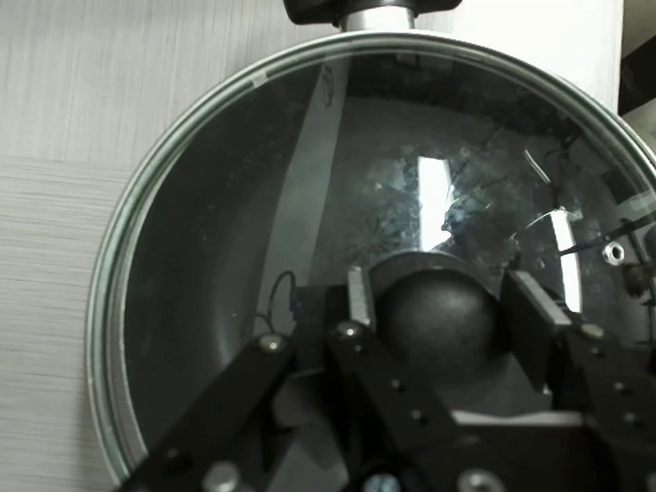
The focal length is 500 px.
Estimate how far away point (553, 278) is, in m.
0.21
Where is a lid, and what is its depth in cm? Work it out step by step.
Position in the image: (392, 144)
Edges: (115, 264), (654, 164)
Span in pixels = sqrt((654 - 115)^2 + (264 - 164)^2) = 548 px
True span ≈ 21.5 cm
Depth = focal length * true span / span in pixels = 500 * 21.5 / 548 = 19.6 cm
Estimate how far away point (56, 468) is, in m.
0.31
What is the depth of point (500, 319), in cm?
16.6
